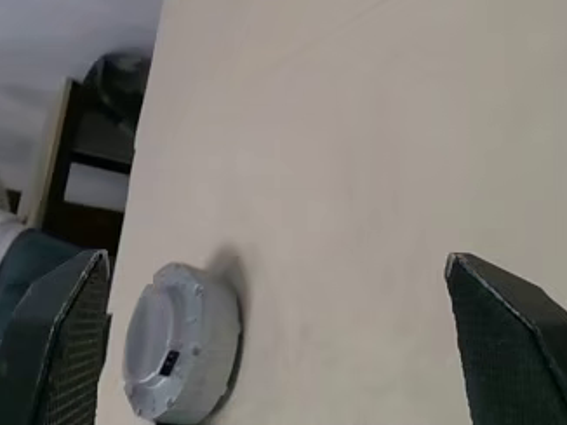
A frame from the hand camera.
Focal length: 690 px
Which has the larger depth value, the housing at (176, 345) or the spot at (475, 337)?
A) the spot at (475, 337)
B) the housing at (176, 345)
B) the housing at (176, 345)
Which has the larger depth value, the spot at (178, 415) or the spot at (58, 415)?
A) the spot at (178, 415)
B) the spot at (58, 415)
A) the spot at (178, 415)
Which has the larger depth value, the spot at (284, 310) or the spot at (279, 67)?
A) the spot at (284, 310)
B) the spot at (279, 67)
B) the spot at (279, 67)
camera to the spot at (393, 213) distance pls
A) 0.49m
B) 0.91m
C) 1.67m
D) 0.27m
D) 0.27m
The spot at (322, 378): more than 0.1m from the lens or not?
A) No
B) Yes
B) Yes
